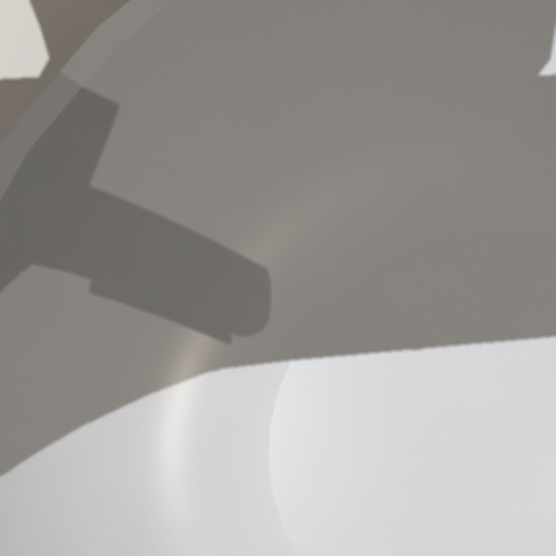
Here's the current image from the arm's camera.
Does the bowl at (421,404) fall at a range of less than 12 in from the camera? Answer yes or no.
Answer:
yes
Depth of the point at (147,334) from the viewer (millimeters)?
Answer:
149 mm
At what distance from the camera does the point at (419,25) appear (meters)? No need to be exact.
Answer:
0.14 m
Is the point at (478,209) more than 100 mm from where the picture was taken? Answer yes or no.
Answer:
yes
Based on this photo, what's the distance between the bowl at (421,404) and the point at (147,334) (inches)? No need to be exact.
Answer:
2 in
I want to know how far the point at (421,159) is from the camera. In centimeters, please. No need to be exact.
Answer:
16 cm
